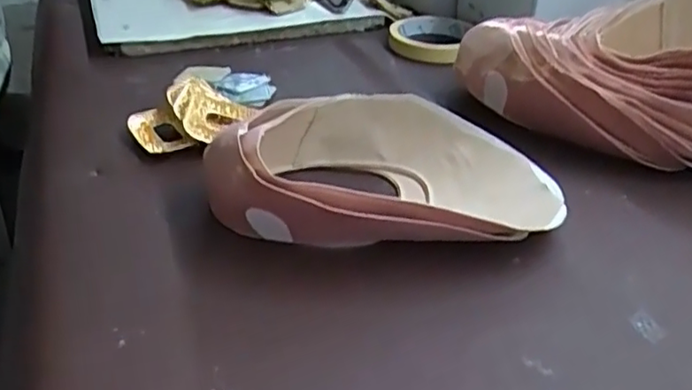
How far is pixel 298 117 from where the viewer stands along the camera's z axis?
40.2cm

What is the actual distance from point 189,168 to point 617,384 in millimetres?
294

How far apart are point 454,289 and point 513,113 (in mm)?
195

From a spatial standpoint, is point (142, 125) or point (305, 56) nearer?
point (142, 125)

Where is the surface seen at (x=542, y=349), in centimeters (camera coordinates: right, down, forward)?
(9.7, 7.6, 31.0)

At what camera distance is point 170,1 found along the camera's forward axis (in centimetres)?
74.8

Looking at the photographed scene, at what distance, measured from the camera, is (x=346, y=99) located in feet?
1.350

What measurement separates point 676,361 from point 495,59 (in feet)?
0.860

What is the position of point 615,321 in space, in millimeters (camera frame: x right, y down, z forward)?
(139, 65, 324)

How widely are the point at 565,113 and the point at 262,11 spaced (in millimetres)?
357

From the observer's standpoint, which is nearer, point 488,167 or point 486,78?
point 488,167

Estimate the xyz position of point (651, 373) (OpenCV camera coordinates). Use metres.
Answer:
(0.148, 0.087, 0.305)

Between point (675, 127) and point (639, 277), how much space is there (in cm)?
12.5

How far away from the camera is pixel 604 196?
42.6cm

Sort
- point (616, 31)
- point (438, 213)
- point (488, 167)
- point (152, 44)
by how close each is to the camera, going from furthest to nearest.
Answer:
point (152, 44), point (616, 31), point (488, 167), point (438, 213)

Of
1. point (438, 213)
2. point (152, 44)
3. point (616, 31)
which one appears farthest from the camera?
point (152, 44)

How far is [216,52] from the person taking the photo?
2.099 ft

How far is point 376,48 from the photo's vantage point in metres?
0.639

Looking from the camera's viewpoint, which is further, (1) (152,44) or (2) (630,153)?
(1) (152,44)

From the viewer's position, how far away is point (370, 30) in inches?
26.64

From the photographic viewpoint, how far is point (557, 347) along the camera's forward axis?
12.19 inches

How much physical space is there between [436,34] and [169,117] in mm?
330

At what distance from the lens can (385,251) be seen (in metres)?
0.366
